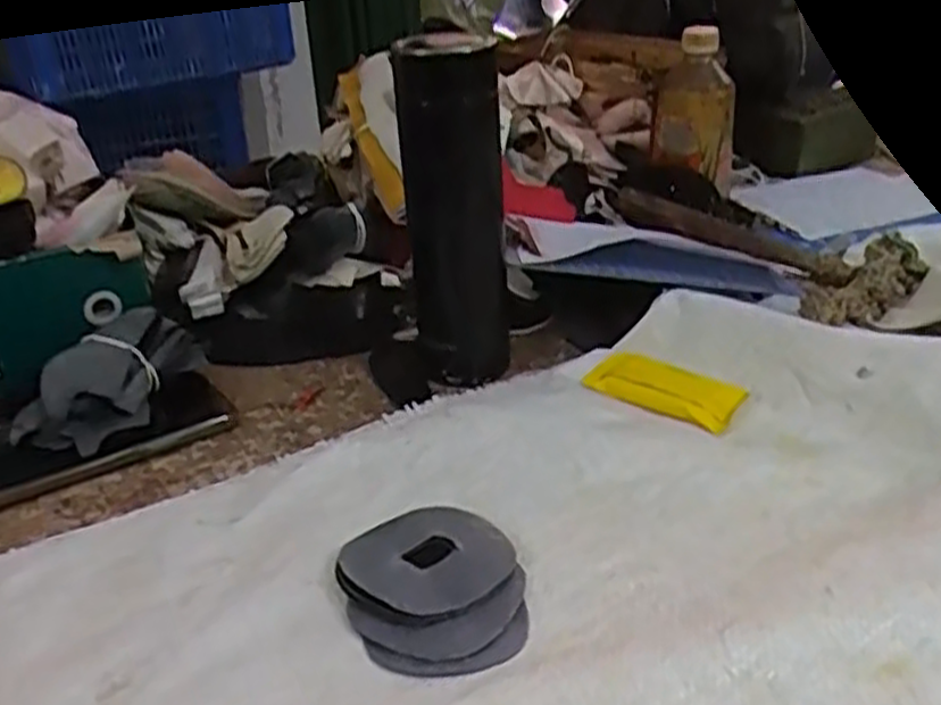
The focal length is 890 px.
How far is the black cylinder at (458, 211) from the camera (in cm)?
60.6
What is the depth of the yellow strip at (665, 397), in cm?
58.4
